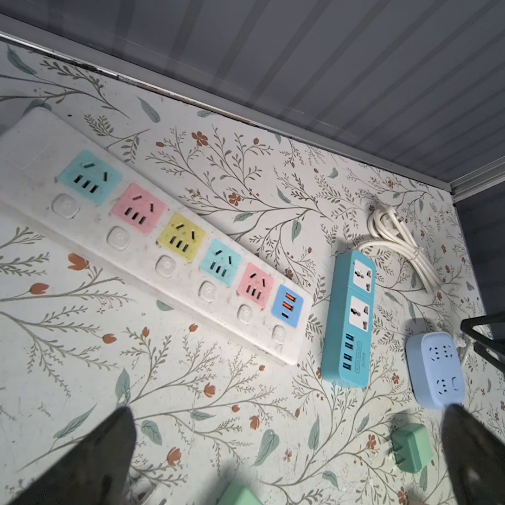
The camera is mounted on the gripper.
Suppose each object is pasted where the other one was. Is the teal power strip at <350, 313> now to the left or right of the white power strip at <44, 172>?
[A] left
[B] right
A
Would a person facing the camera need to reach to their left to get the teal plug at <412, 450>?
[A] yes
[B] no
A
Which direction of camera yaw, left or right, would take the white power strip at <44, 172> farther from the middle of the image?
[A] left
[B] right
B
If the teal plug were pushed a little toward the left edge of the frame, would it get farther from the centre?
[A] no
[B] yes
A
If the arm drove the camera straight at either of the white power strip at <44, 172> or the teal power strip at <350, 313> at the same speed, which would leave more time to stop before impact?
[A] the teal power strip
[B] the white power strip
A
The teal power strip at <350, 313> should sit in the middle of the final image. Adding canvas is not allowed, only trimming: which side, left or right?
[A] right
[B] left
B
